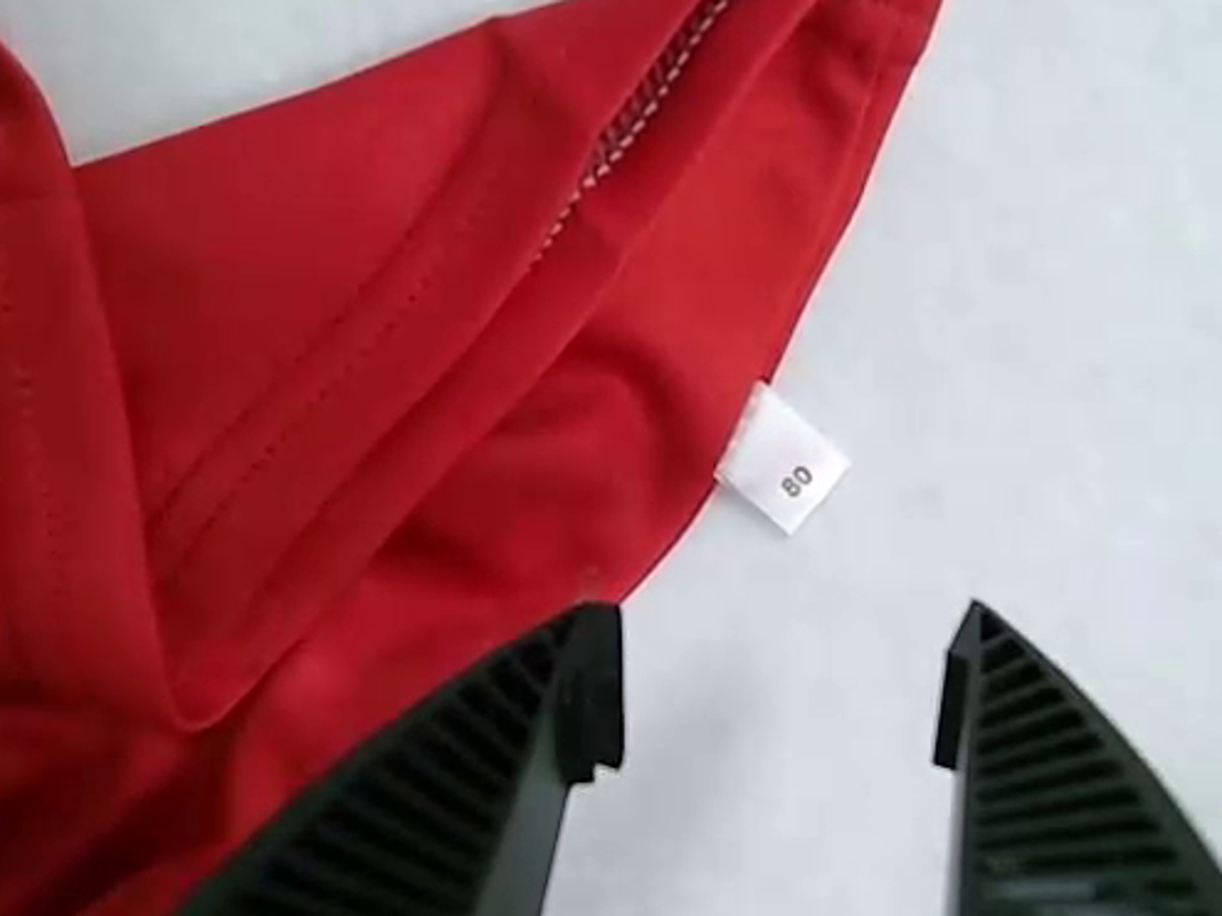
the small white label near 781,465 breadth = 16 millimeters
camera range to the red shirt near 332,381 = 150 millimeters
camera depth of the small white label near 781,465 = 160 millimeters
